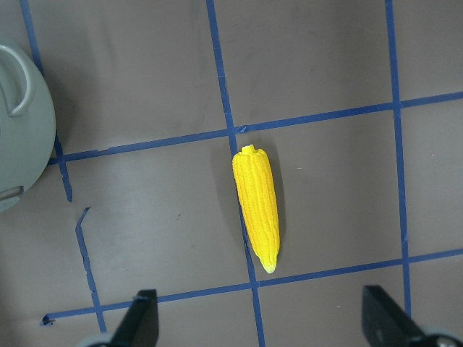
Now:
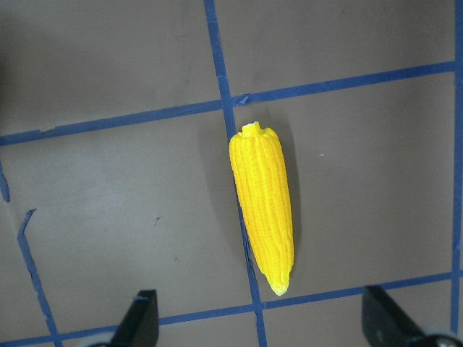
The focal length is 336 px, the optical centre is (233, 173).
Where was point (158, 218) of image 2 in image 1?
[179, 215]
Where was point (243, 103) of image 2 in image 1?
[242, 132]
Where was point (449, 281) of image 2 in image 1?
[401, 266]
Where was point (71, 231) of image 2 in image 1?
[115, 224]
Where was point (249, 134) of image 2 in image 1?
[246, 152]
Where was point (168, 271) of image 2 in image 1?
[186, 256]
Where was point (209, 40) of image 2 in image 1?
[219, 88]
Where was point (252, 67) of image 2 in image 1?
[248, 106]
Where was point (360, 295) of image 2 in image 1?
[332, 276]
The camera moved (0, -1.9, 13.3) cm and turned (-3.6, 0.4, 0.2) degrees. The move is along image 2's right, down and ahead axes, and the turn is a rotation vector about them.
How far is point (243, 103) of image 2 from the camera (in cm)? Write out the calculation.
Same point in image 1: (242, 132)
Lens distortion: small
With the camera's turn undone = (242, 132) rotated by (3.6, -0.4, -0.2) degrees = (240, 110)
Parallax in y = 110 - 103 = 7 px, too small to triangulate
Depth by eye ≈ 33.6 cm
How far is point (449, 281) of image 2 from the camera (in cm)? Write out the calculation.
Same point in image 1: (401, 266)
Lens distortion: small
With the camera's turn undone = (401, 266) rotated by (3.6, -0.4, -0.2) degrees = (396, 243)
Parallax in x = 396 - 449 = -53 px
Pixels from centre = 396 - 233 = 163 px
Depth = (focal length · move right - pixels from centre · move ahead) / parallax = (336 · 0 - 163 · 13.3) / (-53) = (0 - 2167.9) / (-53) = -2167.9 / (-53) = 40.9 cm
